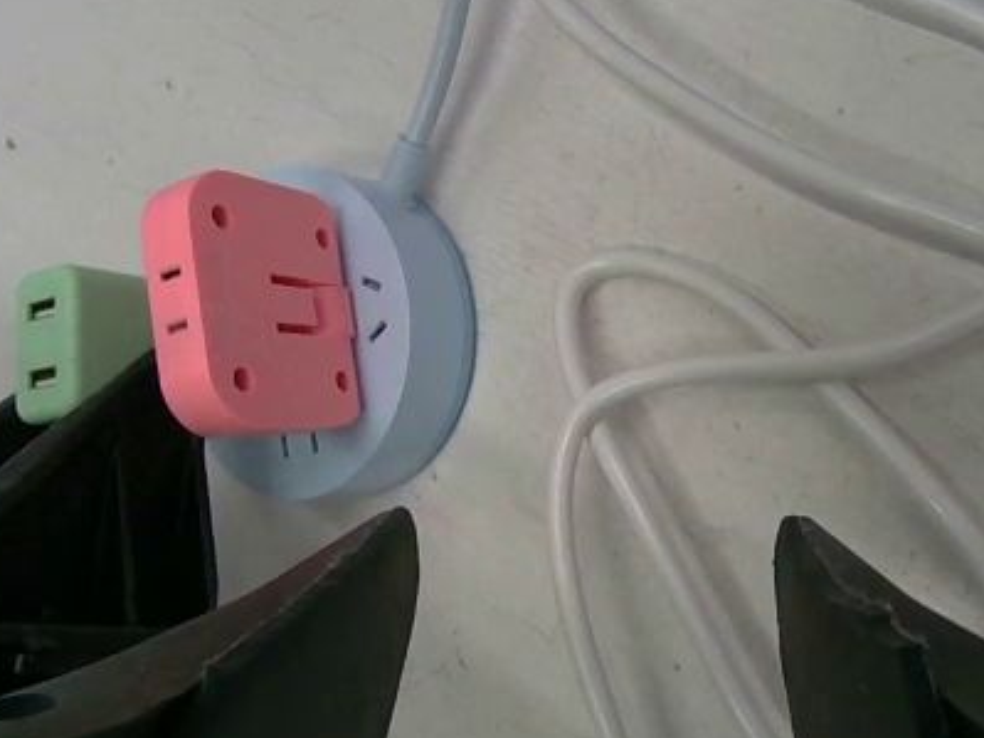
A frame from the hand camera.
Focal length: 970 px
Q1. Is it false that the plug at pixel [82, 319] sits right of the photo's centre?
A1. Yes.

Q2. Gripper shoves the plug sideways, camera view: which way does it go, left or right?
A2. Left.

